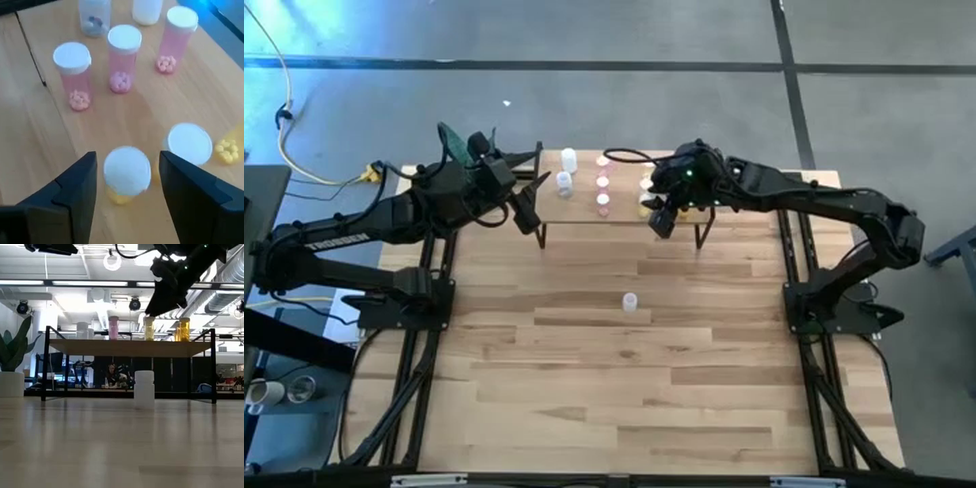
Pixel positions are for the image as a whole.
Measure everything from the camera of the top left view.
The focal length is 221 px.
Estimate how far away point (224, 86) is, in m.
0.228
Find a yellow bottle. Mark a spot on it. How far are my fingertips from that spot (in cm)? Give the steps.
Where the fingertips would meet: pixel (131, 160), depth ≈ 10.9 cm
Yellow bottle: pixel (127, 175), depth ≈ 12.1 cm
Forward = object depth − fingertip depth = 12.1 − 10.9 = 1.2 cm
Right of the fingertips ≈ -0.1 cm
Down from the fingertips ≈ 1.1 cm
Straight-line distance = √(forward² + right² + down²) = √(1.2² + (-0.1)² + 1.1²) = 1.6 cm
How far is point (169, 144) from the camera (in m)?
0.128
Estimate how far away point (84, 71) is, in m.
0.161
